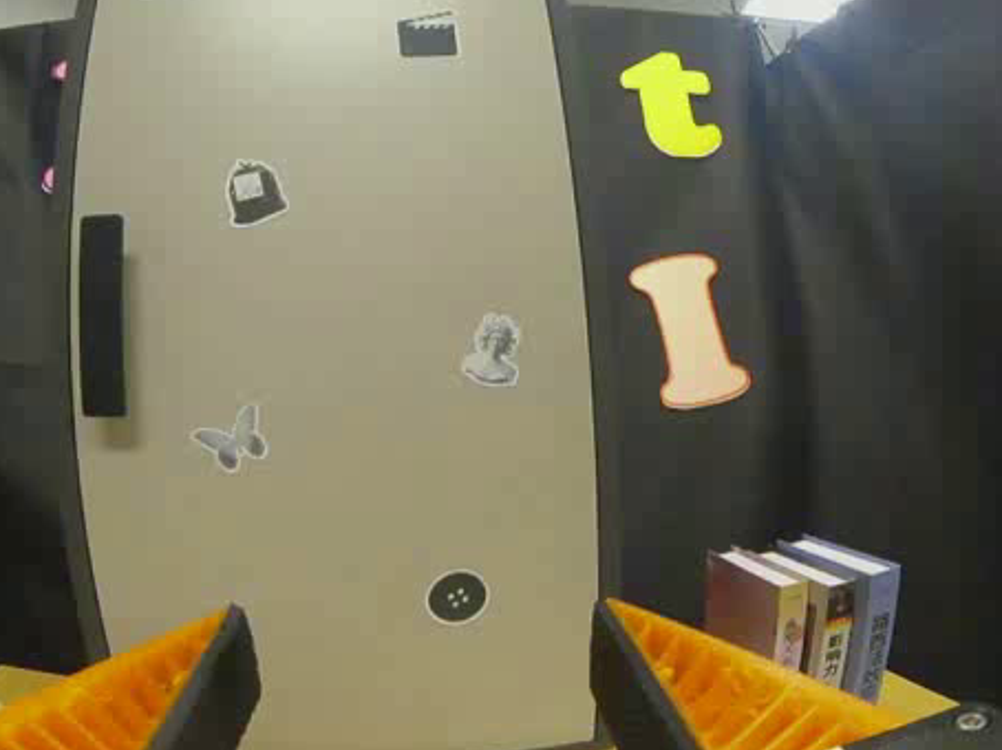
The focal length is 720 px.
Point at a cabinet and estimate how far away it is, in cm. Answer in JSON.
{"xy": [336, 327], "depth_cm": 46.0}
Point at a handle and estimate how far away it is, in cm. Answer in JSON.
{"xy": [100, 316], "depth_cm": 43.0}
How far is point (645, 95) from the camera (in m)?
1.420
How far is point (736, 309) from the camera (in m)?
1.237
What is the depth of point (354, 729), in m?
0.419
